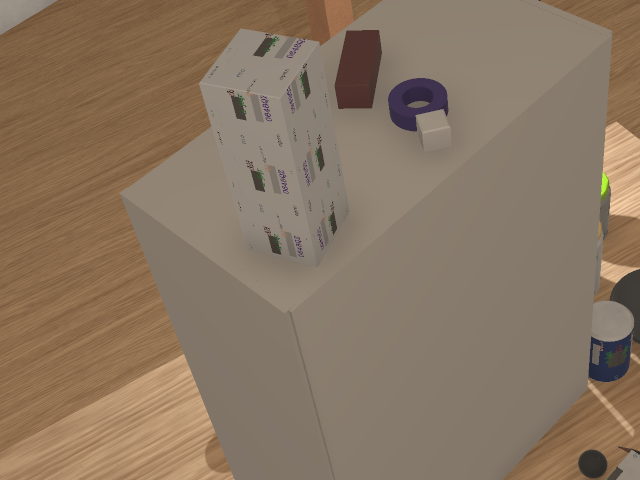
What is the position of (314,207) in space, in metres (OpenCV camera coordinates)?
(-0.005, -0.028, 0.919)

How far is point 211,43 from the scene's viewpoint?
3639 mm

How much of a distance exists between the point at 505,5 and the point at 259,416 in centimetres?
52.7

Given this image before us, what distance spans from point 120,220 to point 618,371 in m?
1.873

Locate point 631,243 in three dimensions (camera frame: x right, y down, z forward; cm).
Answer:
(51.4, 0.6, 176.6)

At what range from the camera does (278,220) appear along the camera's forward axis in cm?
92.9

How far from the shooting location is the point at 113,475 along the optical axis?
161.0 centimetres

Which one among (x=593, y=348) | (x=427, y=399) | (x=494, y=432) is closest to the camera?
(x=427, y=399)

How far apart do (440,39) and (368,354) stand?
0.350 metres

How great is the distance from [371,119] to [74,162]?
2.394 m

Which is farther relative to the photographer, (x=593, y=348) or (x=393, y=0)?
(x=593, y=348)

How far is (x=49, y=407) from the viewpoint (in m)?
2.707

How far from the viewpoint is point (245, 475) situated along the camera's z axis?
1.408 m

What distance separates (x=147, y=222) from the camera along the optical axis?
1.051 m

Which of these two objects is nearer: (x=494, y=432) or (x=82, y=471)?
(x=494, y=432)

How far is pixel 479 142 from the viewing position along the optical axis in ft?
3.394

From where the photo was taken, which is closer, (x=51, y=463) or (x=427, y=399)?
(x=427, y=399)

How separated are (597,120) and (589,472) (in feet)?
1.767

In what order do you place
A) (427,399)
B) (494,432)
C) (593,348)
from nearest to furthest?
(427,399) → (494,432) → (593,348)

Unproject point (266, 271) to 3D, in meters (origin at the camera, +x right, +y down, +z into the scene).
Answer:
(-0.048, 0.028, 0.963)

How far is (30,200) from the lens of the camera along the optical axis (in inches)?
127.51

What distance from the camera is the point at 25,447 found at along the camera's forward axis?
166.7cm

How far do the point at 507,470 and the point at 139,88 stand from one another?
2.346m
